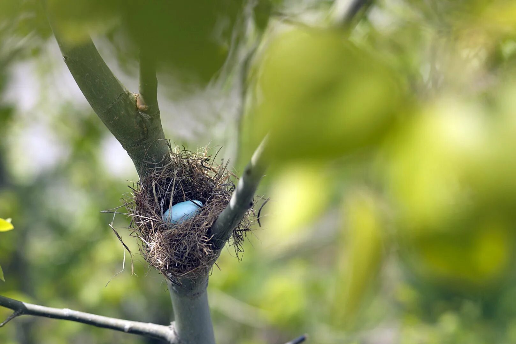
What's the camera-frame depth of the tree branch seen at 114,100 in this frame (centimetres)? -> 32.6 centimetres
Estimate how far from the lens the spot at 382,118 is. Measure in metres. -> 0.131 metres
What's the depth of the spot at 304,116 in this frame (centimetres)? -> 12.7 centimetres
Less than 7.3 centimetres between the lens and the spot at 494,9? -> no
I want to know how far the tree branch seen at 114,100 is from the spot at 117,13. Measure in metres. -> 0.197 metres
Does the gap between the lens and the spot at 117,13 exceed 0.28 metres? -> no
